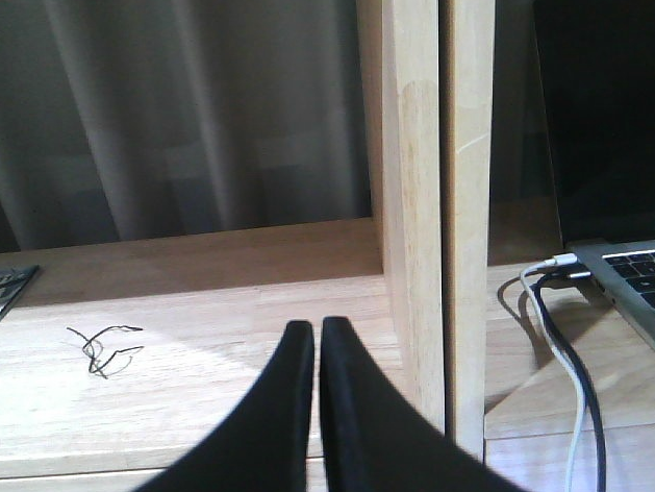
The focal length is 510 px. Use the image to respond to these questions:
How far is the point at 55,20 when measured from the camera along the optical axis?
0.55 meters

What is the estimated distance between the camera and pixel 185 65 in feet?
1.91

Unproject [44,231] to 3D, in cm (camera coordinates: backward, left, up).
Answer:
(-66.3, 36.6, 1.8)

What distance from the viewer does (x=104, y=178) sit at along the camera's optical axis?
0.63m

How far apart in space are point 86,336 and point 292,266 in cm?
18.9

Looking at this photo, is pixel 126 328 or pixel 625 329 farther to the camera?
pixel 126 328

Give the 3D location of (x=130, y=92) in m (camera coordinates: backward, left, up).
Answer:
(-0.591, 0.229, 0.179)

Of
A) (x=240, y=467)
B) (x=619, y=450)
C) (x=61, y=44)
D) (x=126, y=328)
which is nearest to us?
(x=240, y=467)

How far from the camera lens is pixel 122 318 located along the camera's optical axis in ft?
1.48

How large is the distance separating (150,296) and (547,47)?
0.42 metres

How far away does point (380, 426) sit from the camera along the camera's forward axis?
0.07 metres

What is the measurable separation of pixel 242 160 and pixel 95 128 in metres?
0.18

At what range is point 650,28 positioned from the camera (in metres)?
0.45

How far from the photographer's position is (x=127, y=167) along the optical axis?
0.63m

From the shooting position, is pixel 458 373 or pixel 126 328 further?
pixel 126 328

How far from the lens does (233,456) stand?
6.8cm

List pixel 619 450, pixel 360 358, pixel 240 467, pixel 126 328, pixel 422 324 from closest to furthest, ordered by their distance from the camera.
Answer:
pixel 240 467, pixel 360 358, pixel 422 324, pixel 619 450, pixel 126 328

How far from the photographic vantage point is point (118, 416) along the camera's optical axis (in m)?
0.35

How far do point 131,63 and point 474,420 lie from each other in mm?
512

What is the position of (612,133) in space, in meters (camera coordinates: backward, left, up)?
(-0.462, -0.253, 0.100)

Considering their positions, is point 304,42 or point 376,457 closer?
point 376,457

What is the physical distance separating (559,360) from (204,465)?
0.36 m

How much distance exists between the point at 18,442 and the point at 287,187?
1.334 ft
